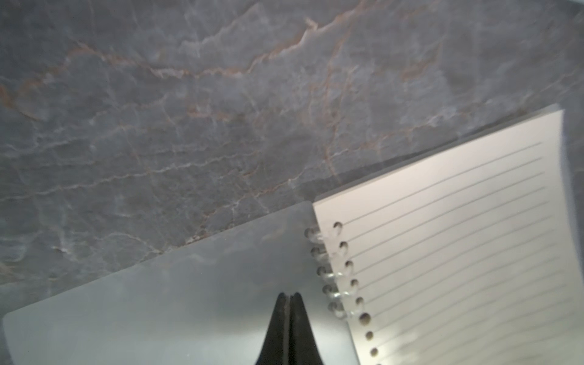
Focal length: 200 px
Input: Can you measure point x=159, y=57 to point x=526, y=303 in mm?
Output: roughly 231 mm
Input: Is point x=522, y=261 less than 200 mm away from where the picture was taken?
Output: yes
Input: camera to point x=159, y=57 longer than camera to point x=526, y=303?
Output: no
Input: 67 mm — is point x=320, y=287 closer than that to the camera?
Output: no
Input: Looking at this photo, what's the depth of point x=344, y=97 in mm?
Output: roughly 101 mm
